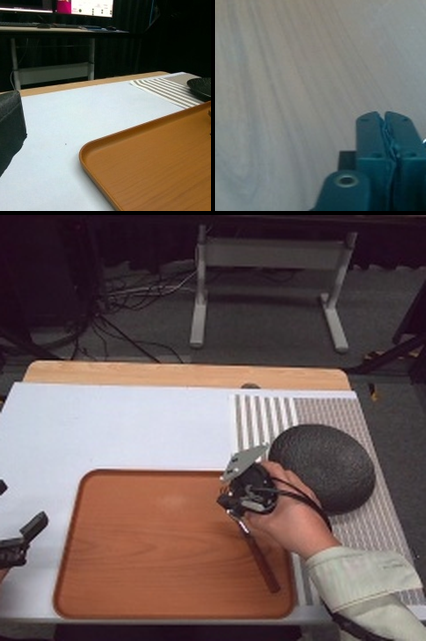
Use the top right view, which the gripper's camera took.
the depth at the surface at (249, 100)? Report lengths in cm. approx. 16.1 cm
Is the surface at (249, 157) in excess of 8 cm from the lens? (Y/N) Y
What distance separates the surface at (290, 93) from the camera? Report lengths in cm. approx. 16.1 cm
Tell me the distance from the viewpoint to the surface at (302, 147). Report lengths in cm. approx. 15.0 cm
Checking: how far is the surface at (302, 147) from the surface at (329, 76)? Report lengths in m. approx. 0.043 m
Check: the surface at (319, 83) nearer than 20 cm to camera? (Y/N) Y
